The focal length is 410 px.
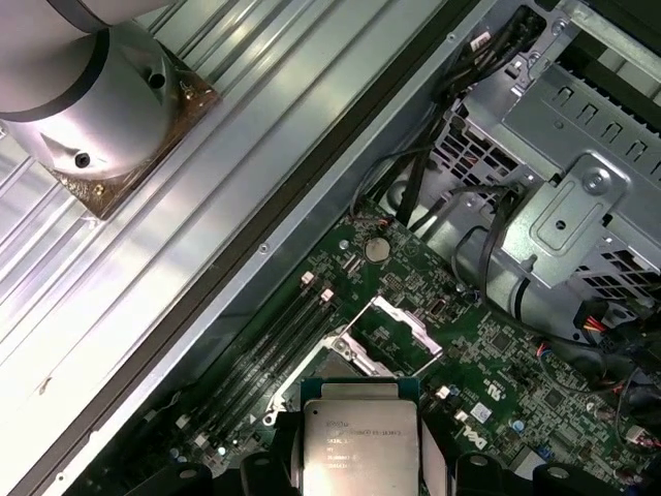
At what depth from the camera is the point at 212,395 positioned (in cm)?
32.7

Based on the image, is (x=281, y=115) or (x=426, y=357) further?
(x=281, y=115)

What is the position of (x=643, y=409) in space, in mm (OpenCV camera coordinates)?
(243, 121, 314)

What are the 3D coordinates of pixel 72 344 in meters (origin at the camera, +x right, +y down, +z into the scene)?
(-0.233, 0.082, 0.365)

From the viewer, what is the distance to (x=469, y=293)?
32.9 cm

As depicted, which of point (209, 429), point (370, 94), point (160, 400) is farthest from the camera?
point (209, 429)

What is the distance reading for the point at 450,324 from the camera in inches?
12.93

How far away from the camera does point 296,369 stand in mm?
327

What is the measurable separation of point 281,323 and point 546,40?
0.261 metres

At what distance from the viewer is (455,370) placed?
1.063ft

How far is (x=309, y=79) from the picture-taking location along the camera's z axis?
0.383 metres

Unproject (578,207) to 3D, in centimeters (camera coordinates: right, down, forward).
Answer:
(15.5, -2.9, 25.3)

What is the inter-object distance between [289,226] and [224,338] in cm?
17.1

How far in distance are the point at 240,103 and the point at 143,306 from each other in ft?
0.677

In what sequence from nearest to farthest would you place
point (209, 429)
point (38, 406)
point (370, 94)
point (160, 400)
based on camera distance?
1. point (370, 94)
2. point (160, 400)
3. point (209, 429)
4. point (38, 406)

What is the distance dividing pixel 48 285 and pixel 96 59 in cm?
21.2

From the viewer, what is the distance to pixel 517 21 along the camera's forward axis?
0.747 ft

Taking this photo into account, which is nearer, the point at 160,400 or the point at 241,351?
the point at 160,400

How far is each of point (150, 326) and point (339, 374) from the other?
175mm

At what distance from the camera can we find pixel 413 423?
143 mm

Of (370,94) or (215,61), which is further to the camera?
(215,61)

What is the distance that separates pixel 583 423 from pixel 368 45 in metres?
0.373

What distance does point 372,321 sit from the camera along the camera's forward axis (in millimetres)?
331
